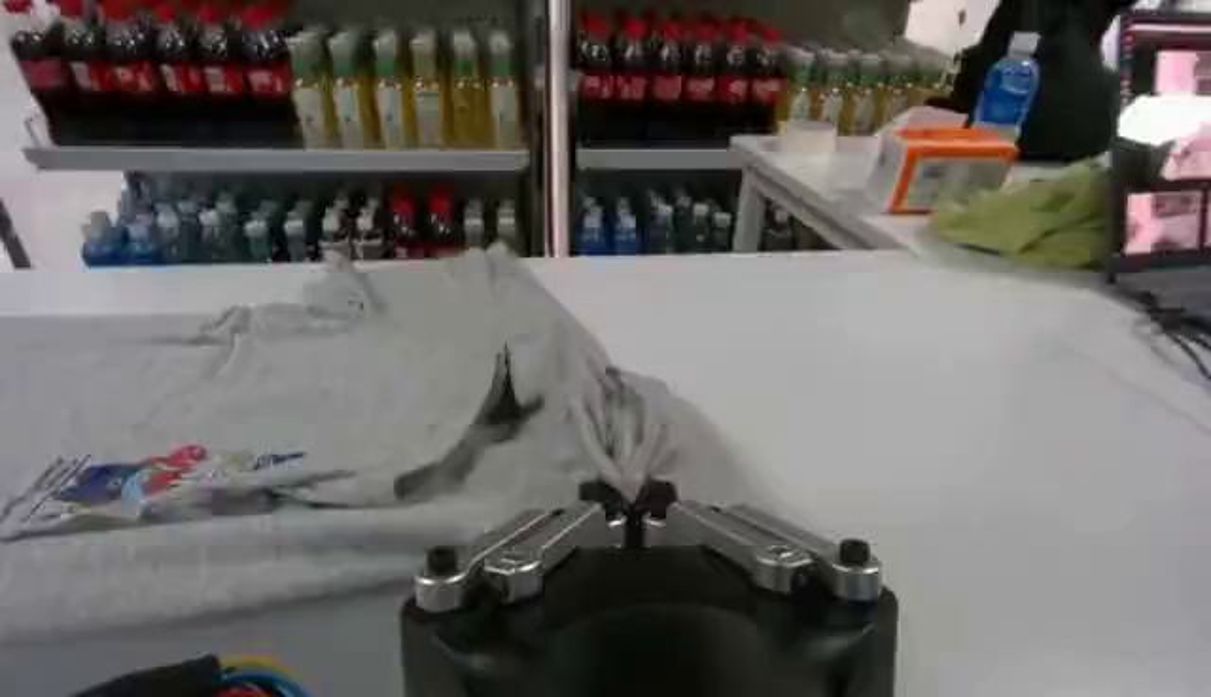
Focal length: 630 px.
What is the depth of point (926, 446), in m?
0.373
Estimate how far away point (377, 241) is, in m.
1.287
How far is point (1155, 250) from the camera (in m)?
0.612
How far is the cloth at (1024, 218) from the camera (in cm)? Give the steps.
True size ≈ 8.8 cm
Opposite edges: (1015, 187), (1039, 264)
Size in the image = sqrt((1039 - 1015)^2 + (264 - 187)^2) = 81 px
Depth = focal length * true size / size in the image = 630 * 8.8 / 81 = 68.4 cm
